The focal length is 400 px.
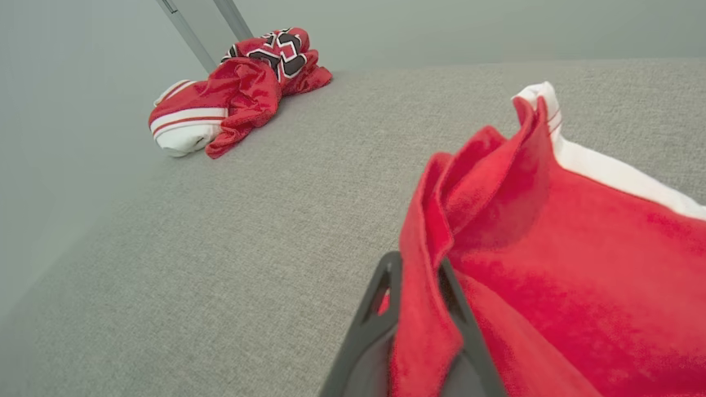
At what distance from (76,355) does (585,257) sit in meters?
0.37

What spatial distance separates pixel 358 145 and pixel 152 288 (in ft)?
0.66

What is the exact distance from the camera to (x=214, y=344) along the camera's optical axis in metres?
0.26

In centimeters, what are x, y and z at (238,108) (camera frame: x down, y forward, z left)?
(-10.3, 48.5, 12.8)

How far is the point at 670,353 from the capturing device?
11.7 cm

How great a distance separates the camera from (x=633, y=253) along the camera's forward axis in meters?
0.14

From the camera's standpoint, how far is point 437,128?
321 millimetres

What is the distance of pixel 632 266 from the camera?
0.14 meters

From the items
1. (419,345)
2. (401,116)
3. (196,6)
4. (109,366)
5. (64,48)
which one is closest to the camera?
(419,345)

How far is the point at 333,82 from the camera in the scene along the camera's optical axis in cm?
49.7

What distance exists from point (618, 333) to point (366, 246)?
0.504 feet

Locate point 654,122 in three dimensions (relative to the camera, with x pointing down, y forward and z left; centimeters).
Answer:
(-4.8, 23.3, -18.8)

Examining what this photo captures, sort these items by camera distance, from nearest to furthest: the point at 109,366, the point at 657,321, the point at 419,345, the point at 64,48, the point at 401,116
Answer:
the point at 419,345, the point at 657,321, the point at 109,366, the point at 401,116, the point at 64,48

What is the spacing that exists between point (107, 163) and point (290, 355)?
812mm

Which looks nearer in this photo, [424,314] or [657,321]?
[424,314]

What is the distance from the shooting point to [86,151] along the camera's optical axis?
0.84 meters

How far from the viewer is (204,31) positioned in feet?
3.21

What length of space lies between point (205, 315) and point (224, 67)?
309mm

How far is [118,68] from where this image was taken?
34.07 inches

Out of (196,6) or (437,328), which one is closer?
(437,328)

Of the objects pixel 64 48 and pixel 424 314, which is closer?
pixel 424 314

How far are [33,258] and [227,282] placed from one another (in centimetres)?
72.6

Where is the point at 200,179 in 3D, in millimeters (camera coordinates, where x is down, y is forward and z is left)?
(-18, 434, 155)
